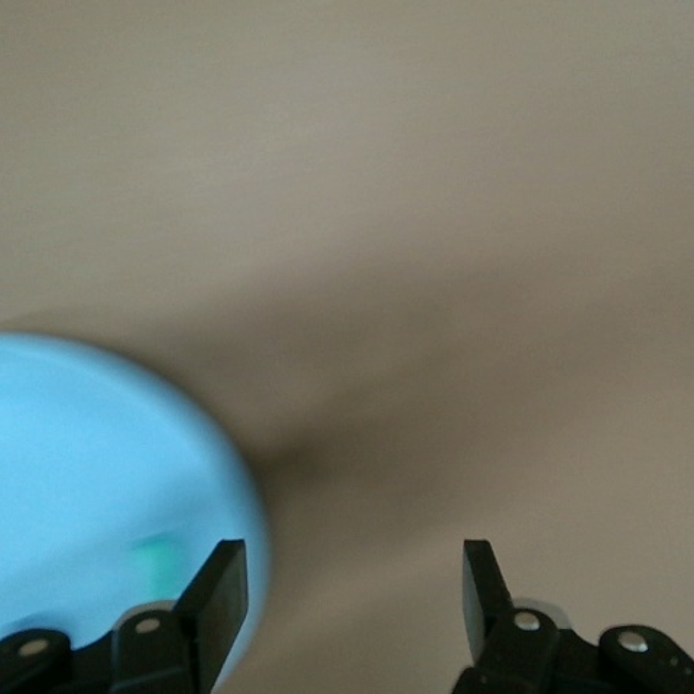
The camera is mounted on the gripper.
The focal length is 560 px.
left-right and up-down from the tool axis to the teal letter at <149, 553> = 9.8 cm left / 3.6 cm down.
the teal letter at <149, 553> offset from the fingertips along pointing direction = 8.4 cm.
